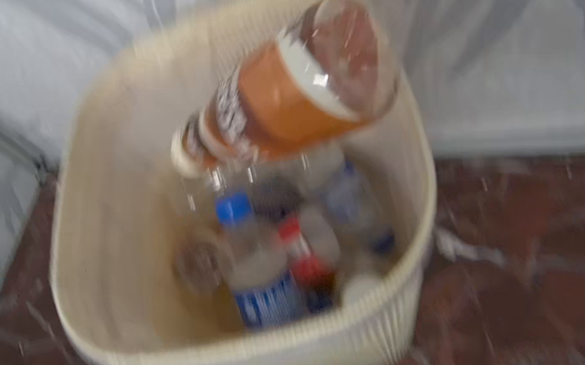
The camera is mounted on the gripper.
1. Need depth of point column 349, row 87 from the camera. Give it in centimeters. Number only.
24
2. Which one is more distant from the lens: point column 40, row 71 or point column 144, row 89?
point column 40, row 71
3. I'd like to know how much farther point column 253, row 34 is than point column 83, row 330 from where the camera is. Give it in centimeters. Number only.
12
